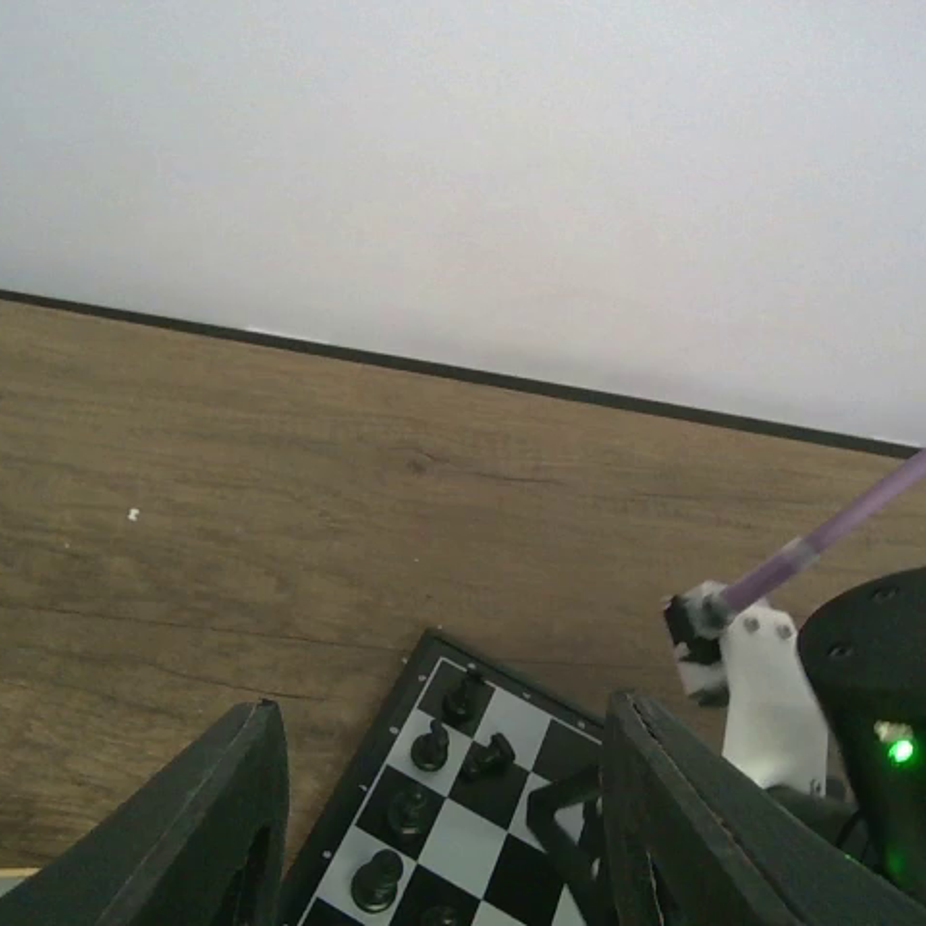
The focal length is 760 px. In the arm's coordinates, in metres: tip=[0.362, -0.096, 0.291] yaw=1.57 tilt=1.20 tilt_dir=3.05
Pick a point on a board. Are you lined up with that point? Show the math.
Board: at (479, 863)
Going straight down, the gripper lands: below the picture
Gap right in the picture ~ 0.074 m
Gap up in the picture ~ 0.062 m
Picture right, in the arm's axes = (cos(yaw), sin(yaw)) = (cos(1.57), sin(1.57)) = (0.001, 1.000)
Picture up, in the arm's axes = (-sin(yaw), cos(yaw)) = (-1.000, 0.001)
Move = gap right * picture right + gap up * picture up = 0.074 * (0.001, 1.000) + 0.062 * (-1.000, 0.001) = (-0.062, 0.074) m
Target = tip + move = (0.362, -0.096) + (-0.062, 0.074) = (0.300, -0.022) m
Length of the move = sqrt((-0.062)**2 + 0.074**2) = 0.097 m
Lined up (within 0.02 m)? 0.097 >= 0.02, so no
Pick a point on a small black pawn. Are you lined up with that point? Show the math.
Small black pawn: at (492, 761)
Going straight down, the gripper lands: below the picture
Gap right in the picture ~ 0.082 m
Gap up in the picture ~ 0.108 m
Picture right, in the arm's axes = (cos(yaw), sin(yaw)) = (cos(1.57), sin(1.57)) = (0.001, 1.000)
Picture up, in the arm's axes = (-sin(yaw), cos(yaw)) = (-1.000, 0.001)
Move = gap right * picture right + gap up * picture up = 0.082 * (0.001, 1.000) + 0.108 * (-1.000, 0.001) = (-0.108, 0.082) m
Target = tip + move = (0.362, -0.096) + (-0.108, 0.082) = (0.254, -0.014) m
Length of the move = sqrt((-0.108)**2 + 0.082**2) = 0.136 m
Lined up (within 0.02 m)? 0.136 >= 0.02, so no
